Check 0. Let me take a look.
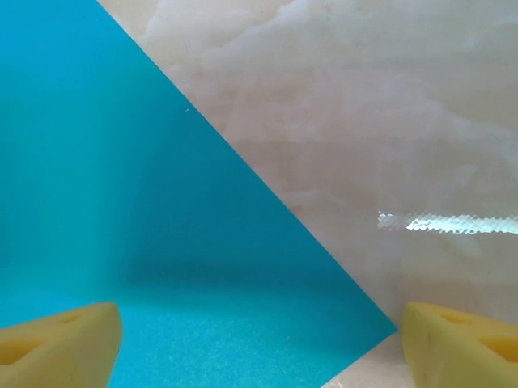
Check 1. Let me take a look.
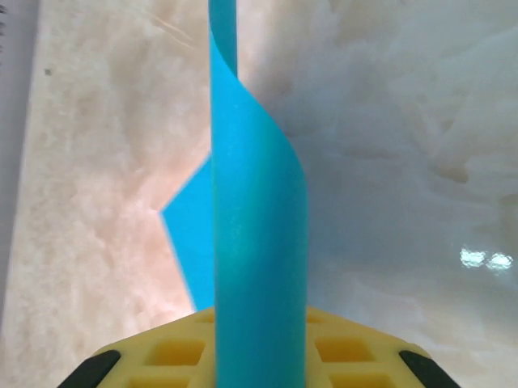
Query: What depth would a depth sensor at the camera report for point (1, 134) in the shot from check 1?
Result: 0.475 m.
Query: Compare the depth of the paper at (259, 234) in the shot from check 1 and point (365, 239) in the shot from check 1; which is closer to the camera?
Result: The paper at (259, 234) in the shot from check 1.
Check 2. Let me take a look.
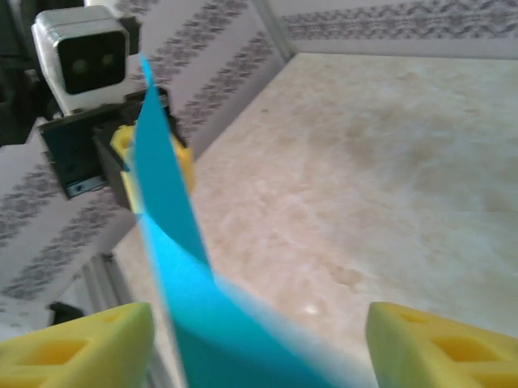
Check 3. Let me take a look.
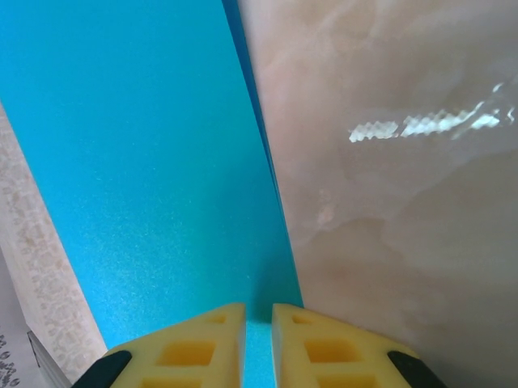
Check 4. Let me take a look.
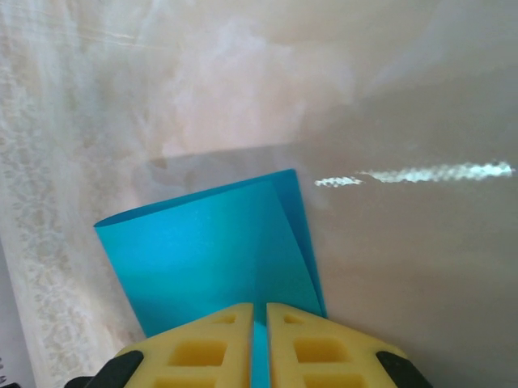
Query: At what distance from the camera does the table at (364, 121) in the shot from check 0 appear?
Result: 0.094 m.
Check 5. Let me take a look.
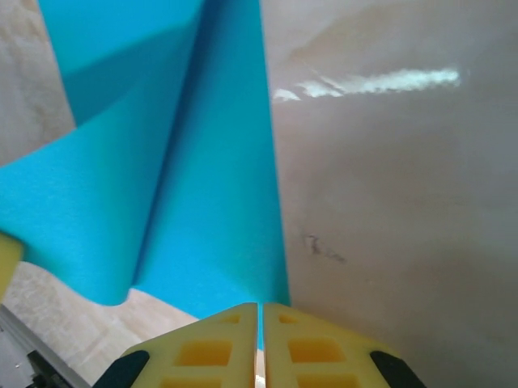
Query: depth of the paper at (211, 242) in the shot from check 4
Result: 0.100 m.
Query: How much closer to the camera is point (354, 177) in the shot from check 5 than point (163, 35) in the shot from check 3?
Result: 0.024 m.
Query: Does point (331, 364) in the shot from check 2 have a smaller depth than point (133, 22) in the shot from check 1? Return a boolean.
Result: False
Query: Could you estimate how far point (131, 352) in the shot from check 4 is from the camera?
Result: 0.063 m.
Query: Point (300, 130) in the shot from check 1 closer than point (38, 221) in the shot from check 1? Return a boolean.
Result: True
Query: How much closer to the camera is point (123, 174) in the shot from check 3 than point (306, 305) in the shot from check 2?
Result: 0.300 m.
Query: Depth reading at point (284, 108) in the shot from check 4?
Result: 0.081 m.
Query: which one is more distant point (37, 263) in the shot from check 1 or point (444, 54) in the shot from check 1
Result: Point (37, 263) in the shot from check 1.
